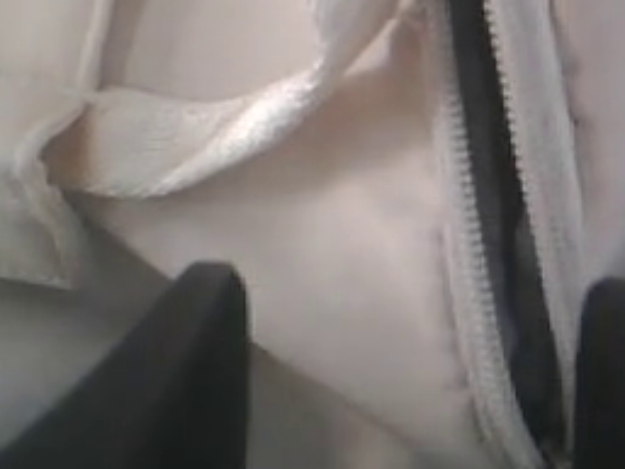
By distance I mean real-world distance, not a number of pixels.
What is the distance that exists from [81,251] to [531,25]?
0.099 m

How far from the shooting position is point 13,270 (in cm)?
21.0

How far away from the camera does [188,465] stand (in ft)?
0.323

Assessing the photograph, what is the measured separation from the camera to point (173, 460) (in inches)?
3.64

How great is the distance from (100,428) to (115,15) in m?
0.138

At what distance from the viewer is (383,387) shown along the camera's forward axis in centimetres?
17.3

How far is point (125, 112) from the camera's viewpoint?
0.676 ft

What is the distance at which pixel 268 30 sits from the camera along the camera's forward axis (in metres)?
0.210

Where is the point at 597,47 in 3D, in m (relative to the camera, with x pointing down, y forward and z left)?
(-0.023, 0.143, -0.035)

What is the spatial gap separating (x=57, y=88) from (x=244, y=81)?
32mm

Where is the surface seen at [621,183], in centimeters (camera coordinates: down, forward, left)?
(-0.6, 15.0, -3.9)

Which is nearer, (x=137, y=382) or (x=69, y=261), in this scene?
(x=137, y=382)

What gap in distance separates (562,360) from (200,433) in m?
0.066

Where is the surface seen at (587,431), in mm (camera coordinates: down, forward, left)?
(18, 114, -26)

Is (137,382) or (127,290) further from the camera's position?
(127,290)

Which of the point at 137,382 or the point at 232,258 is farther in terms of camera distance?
the point at 232,258

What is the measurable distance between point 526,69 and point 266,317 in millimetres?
67

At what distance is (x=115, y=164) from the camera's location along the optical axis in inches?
7.89

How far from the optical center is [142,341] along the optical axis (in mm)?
103

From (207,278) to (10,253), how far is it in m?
0.103

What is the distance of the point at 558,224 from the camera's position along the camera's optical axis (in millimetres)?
144
